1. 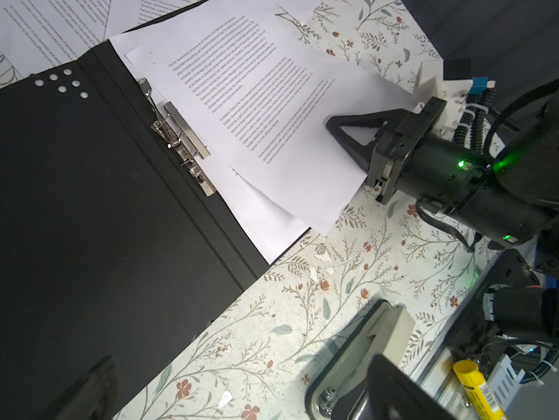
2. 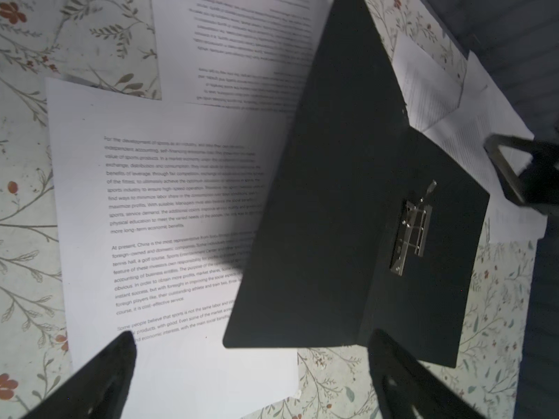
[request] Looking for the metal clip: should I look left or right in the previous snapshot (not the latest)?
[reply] left
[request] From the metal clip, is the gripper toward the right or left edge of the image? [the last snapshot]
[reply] left
